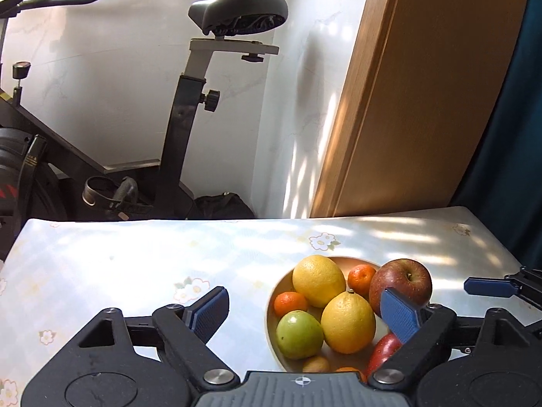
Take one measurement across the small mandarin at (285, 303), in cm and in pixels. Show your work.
Real span ≈ 3.6 cm
Endpoints: (273, 307), (305, 298)
Span in pixels = √((305 − 273)² + (307 − 298)²) = 33 px
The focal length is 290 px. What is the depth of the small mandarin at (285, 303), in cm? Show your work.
Distance from the camera = focal length × real span ÷ span in pixels = 290 × 3.6 ÷ 33 = 31.6 cm
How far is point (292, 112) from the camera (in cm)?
67.4
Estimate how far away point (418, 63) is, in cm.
35.9
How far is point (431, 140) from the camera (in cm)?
47.2
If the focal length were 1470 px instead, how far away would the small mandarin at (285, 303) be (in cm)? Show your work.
Distance from the camera = focal length × real span ÷ span in pixels = 1470 × 3.6 ÷ 33 = 160.4 cm
